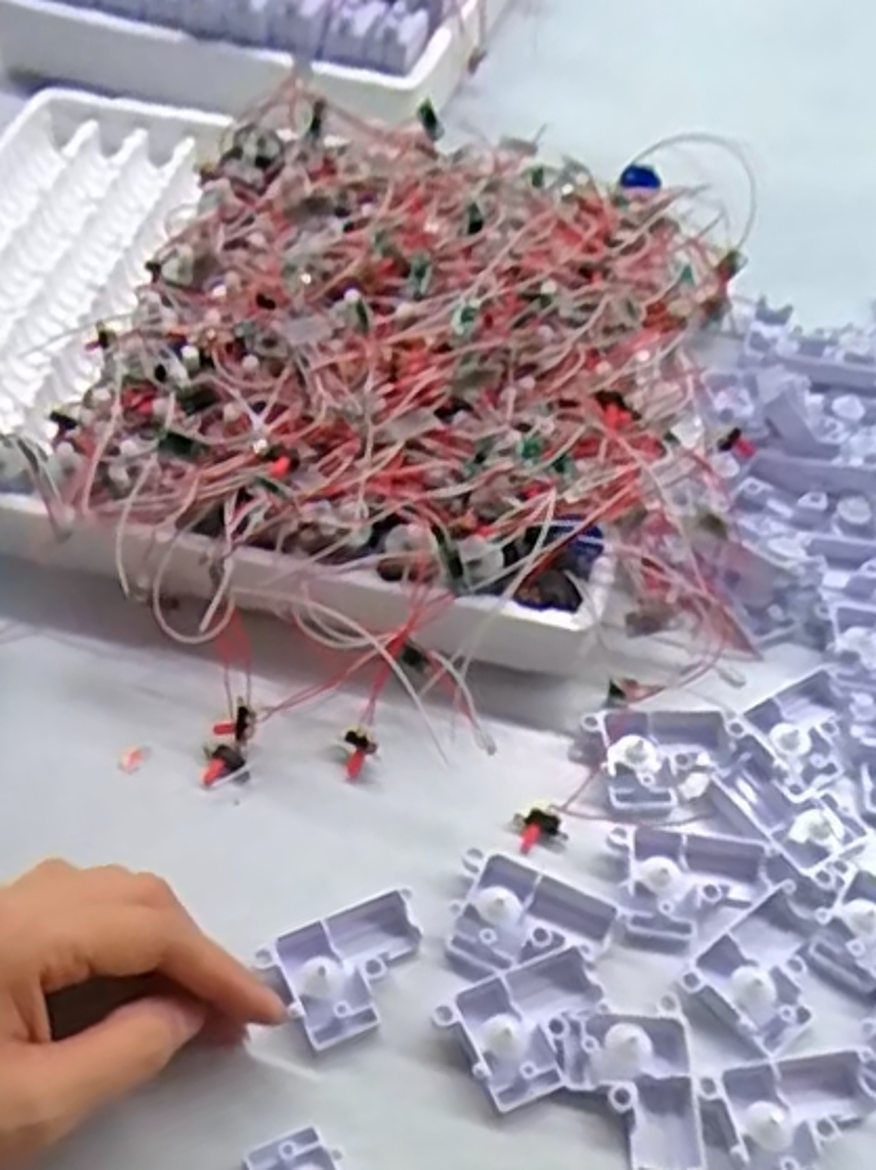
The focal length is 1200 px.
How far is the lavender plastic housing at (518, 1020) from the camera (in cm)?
35.5
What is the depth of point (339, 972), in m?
0.357
